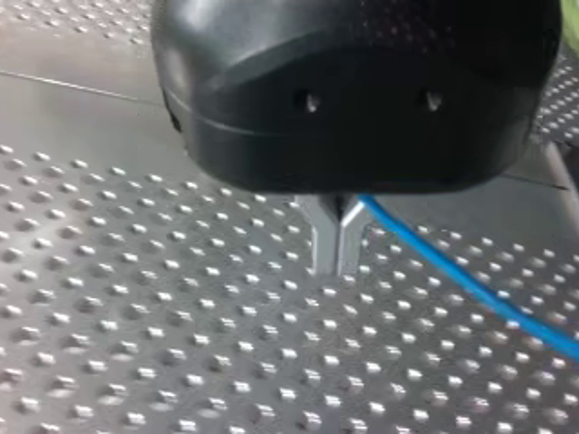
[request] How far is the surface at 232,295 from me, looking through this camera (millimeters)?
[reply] 267 millimeters
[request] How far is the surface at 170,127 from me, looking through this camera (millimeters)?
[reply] 345 millimeters
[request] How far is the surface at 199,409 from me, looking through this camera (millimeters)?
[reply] 223 millimeters
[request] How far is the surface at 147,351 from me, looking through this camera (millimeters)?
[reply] 237 millimeters
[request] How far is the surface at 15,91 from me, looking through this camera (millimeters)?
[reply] 339 millimeters
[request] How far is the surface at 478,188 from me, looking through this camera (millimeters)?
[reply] 367 millimeters
